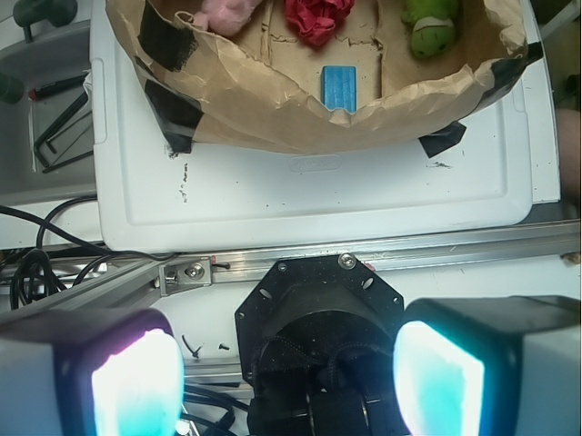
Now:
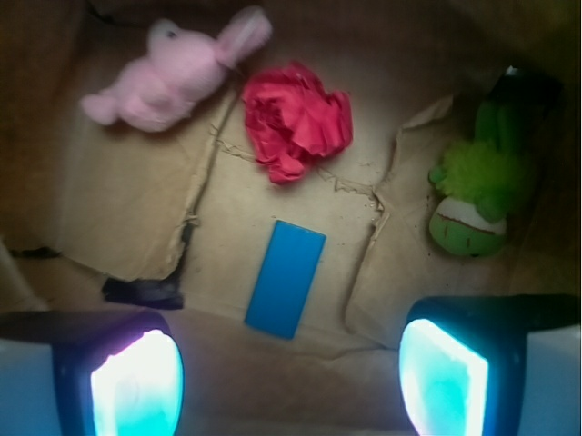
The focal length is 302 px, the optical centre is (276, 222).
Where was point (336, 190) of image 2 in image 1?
[350, 45]
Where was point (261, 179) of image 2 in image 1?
[303, 51]
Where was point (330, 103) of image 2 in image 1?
out of view
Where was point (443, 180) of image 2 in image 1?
[410, 13]
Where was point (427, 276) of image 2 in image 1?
[420, 77]
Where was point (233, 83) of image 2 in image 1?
out of view
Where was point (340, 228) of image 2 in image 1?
[360, 66]
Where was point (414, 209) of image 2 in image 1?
[400, 41]
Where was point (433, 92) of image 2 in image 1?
out of view
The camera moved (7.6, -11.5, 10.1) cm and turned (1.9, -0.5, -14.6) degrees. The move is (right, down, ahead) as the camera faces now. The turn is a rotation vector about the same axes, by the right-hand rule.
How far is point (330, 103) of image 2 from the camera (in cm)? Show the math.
Match in image 1: out of view, so can't triangulate
Depth by eye: about 14.2 cm
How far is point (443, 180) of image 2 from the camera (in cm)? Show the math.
Match in image 1: (410, 13)
Lens distortion: too large to triangulate
Depth by eye: about 15.0 cm
